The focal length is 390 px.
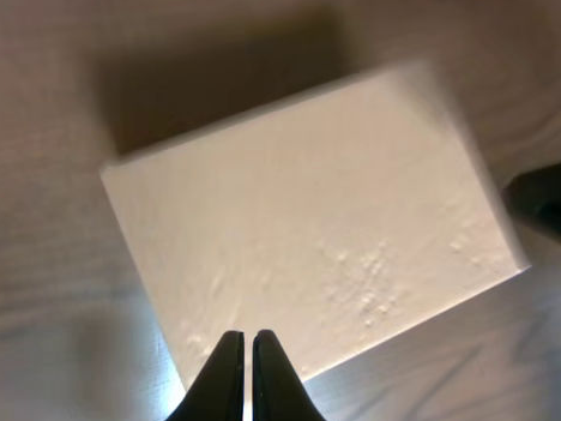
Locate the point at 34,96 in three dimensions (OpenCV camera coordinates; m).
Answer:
(-0.173, -0.080, 0.258)

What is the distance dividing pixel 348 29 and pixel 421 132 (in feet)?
0.452

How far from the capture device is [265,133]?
210 mm

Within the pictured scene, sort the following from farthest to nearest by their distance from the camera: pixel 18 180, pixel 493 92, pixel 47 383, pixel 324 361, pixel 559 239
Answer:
pixel 493 92, pixel 47 383, pixel 18 180, pixel 324 361, pixel 559 239

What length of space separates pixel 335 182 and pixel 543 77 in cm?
30.4

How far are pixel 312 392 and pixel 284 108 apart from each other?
270 mm

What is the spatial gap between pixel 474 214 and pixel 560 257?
11.09 inches

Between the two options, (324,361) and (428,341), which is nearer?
(324,361)

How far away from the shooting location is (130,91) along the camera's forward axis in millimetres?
277

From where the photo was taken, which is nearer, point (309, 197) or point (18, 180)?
point (309, 197)

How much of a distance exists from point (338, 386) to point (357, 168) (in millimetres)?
238

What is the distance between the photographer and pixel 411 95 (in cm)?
23.4

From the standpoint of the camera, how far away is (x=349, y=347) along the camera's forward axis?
202 mm

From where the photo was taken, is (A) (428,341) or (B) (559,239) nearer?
(B) (559,239)

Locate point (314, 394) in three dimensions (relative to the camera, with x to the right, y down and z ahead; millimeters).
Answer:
(31, 170, 362)

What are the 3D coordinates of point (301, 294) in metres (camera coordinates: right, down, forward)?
(0.010, 0.043, 0.200)

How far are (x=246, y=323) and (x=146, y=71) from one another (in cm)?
19.8

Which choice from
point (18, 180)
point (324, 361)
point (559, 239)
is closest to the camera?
point (559, 239)

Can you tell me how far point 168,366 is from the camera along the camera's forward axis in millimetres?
314

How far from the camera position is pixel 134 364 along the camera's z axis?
1.000 feet

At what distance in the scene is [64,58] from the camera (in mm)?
261

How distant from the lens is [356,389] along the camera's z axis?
0.376 metres

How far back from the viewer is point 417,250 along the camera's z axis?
0.219 metres
